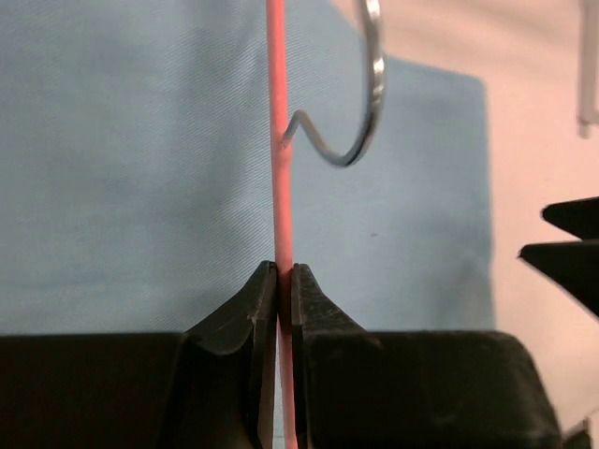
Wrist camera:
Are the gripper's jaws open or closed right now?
The jaws are nearly closed, with just a narrow gap between them.

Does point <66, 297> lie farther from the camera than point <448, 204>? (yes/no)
No.

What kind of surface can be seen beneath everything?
A blue-grey cloth lies on a pale, light-coloured surface.

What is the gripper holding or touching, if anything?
A thin pinkish-red rod or tube

